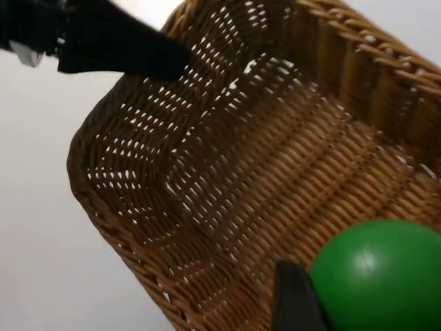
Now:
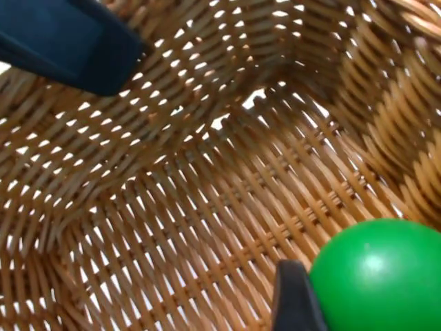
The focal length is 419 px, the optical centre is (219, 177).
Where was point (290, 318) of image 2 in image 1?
on the gripper
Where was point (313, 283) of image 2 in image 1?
on the gripper
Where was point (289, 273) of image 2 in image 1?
on the gripper
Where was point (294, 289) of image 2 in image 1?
on the gripper
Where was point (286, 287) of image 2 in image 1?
on the gripper
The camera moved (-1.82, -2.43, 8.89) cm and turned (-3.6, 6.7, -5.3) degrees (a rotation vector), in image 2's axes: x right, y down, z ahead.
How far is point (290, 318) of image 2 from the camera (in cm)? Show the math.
Match in image 1: it moves with the camera, so can't triangulate
Estimated depth ~ 8.7 cm
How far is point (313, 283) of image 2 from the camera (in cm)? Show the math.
Match in image 1: it moves with the camera, so can't triangulate
Estimated depth ~ 10.4 cm
